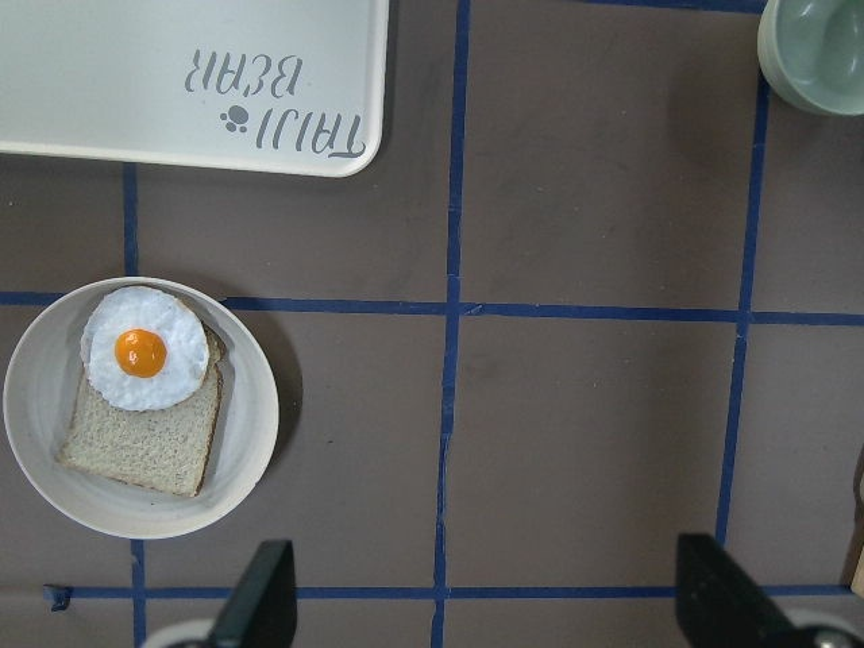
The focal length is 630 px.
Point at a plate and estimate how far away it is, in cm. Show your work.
Location: (43, 374)
Edge pixels: (140, 277), (140, 537)
Size in pixels = 537 - 277 = 260 px
True size ≈ 19.9 cm
Distance from the camera = focal length · true size / size in pixels = 630 · 19.9 / 260 = 48.2 cm
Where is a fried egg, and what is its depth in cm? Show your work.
Location: (145, 354)
Edge pixels: (81, 348), (208, 348)
Size in pixels = 208 - 81 = 127 px
True size ≈ 9.1 cm
Distance from the camera = focal length · true size / size in pixels = 630 · 9.1 / 127 = 45.1 cm
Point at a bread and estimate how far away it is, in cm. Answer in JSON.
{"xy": [157, 448], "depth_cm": 47.4}
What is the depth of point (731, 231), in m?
0.499
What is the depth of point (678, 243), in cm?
49.8
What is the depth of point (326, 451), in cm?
50.4
